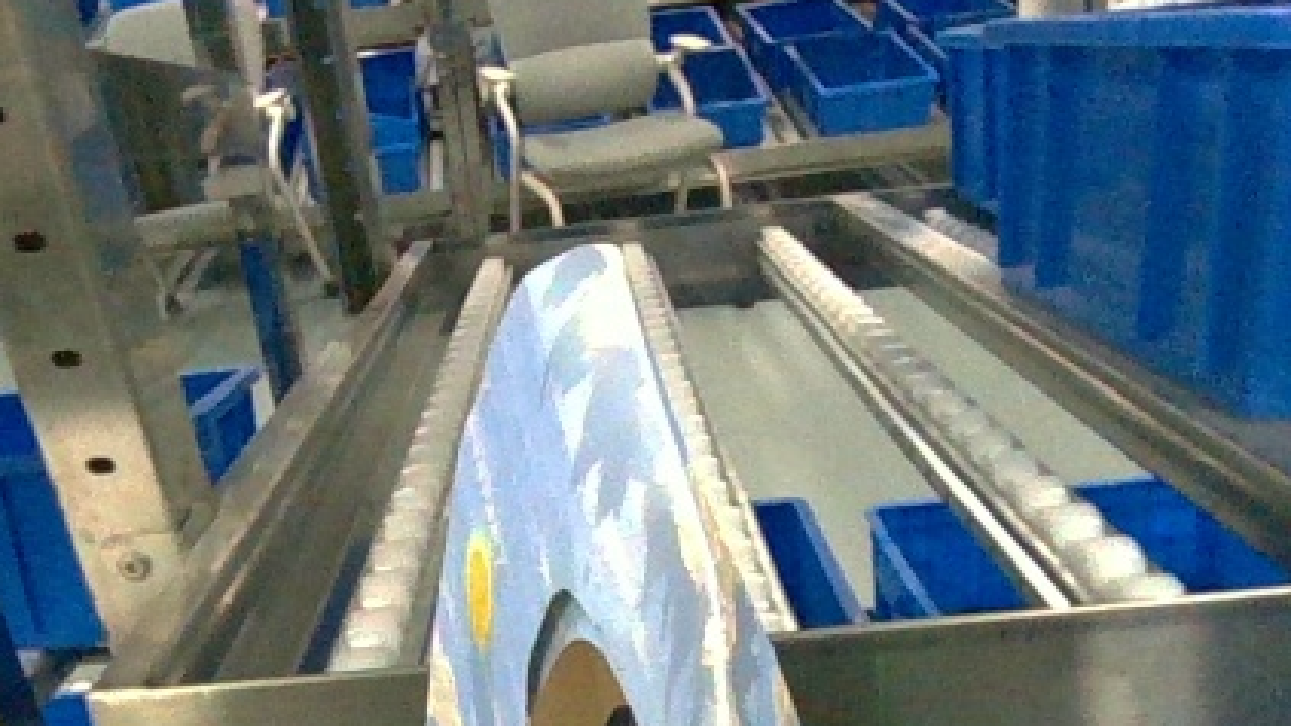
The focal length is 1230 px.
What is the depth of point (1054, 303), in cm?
79.1
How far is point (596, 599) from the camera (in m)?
0.113
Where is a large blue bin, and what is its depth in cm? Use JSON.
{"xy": [1240, 187], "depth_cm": 54.4}
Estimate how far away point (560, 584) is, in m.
0.125
